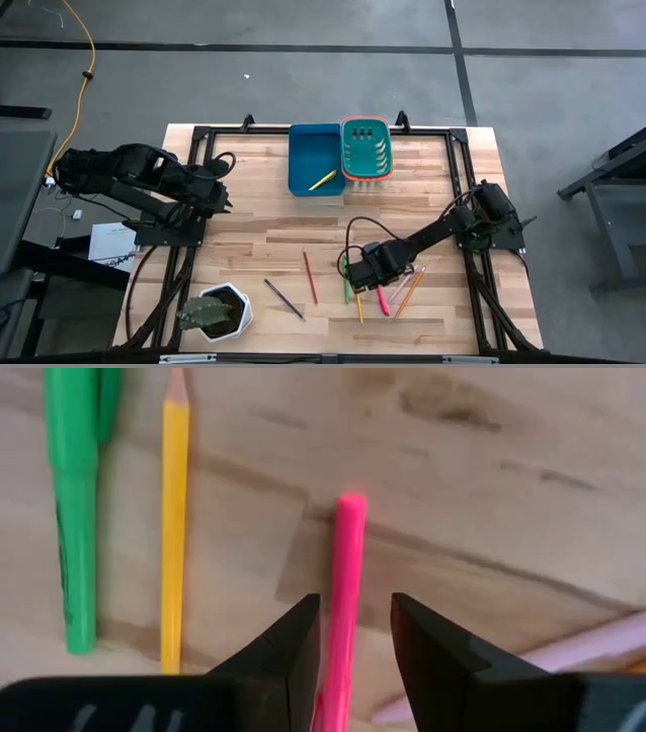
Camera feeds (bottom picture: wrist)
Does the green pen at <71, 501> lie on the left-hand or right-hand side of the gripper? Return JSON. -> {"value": "left"}
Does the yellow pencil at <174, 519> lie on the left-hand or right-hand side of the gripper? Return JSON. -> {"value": "left"}
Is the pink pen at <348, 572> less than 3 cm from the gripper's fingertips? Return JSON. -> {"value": true}
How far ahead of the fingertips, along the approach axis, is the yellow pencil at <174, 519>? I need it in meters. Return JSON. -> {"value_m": 0.006}
